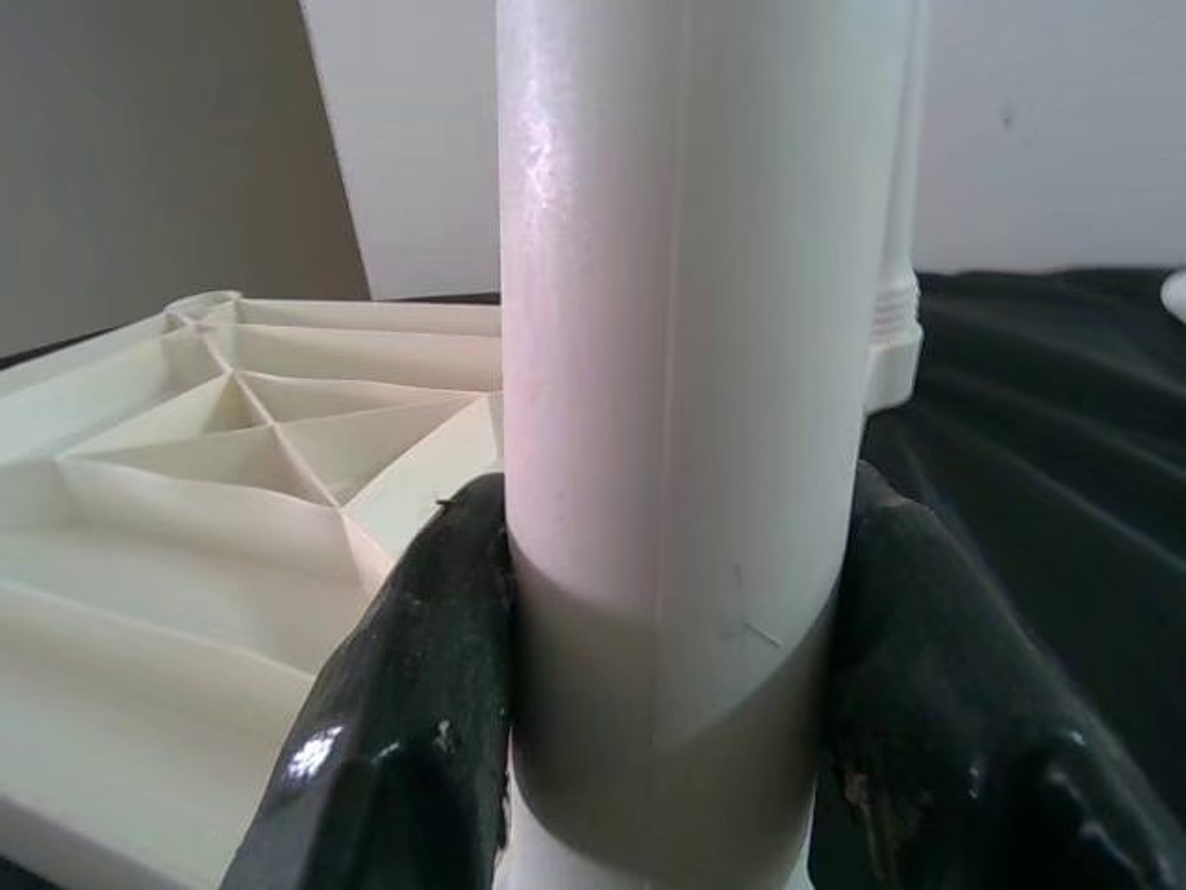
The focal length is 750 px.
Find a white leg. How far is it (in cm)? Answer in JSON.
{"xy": [697, 147], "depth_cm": 5.8}
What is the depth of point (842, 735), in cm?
6.6
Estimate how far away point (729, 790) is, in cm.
7.0
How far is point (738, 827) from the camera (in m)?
0.072
